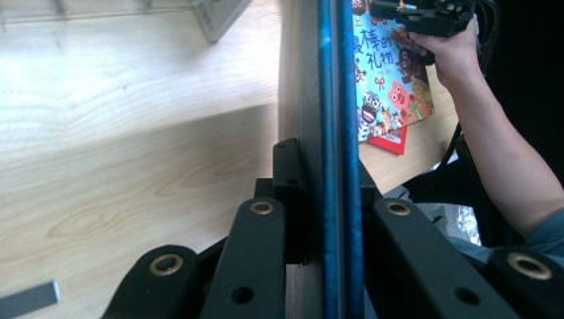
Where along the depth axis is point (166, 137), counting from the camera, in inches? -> 12.6
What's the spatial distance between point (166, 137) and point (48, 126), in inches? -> 4.1
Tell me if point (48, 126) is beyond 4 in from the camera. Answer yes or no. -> yes
